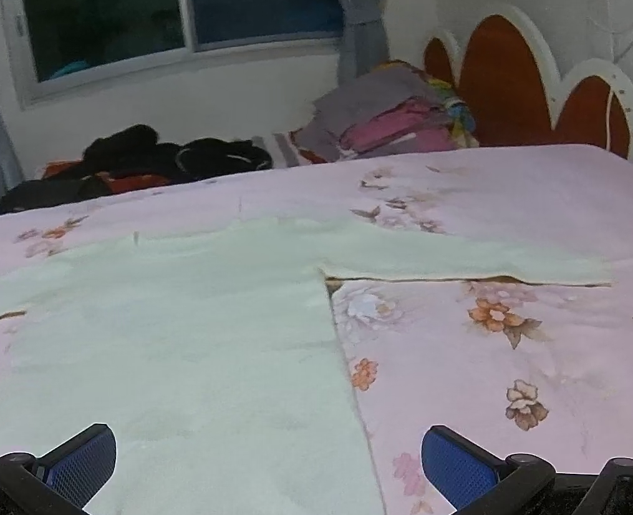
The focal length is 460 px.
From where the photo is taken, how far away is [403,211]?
716mm

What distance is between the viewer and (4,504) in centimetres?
6.3

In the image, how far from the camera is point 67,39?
1891 millimetres

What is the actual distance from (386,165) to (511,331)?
20.51 inches

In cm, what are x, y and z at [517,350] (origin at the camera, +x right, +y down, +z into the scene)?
(20.1, 8.6, 42.4)

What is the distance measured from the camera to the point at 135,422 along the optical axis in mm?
356

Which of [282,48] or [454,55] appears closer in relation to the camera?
[454,55]

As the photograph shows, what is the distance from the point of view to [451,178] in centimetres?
82.7

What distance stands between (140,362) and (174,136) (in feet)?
6.403

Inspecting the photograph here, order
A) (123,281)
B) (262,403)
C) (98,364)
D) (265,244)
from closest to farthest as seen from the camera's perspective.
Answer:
(262,403) < (98,364) < (123,281) < (265,244)

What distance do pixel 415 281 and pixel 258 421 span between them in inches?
10.60

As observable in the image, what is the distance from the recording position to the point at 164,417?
1.189ft

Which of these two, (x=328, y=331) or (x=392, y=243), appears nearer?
(x=328, y=331)

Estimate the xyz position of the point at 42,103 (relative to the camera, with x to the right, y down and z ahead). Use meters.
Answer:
(-1.327, -0.810, 1.942)

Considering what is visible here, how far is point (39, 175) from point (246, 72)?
1102 millimetres

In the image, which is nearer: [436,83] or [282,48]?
[436,83]

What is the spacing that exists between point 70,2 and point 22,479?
2453 mm

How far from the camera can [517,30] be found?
139.4cm

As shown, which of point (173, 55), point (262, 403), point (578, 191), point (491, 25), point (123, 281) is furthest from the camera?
point (173, 55)

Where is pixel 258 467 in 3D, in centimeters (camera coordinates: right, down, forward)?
(-4.1, 15.4, 31.9)

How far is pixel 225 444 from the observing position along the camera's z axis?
337 millimetres

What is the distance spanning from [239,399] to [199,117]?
6.639 ft

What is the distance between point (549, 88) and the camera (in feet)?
4.327
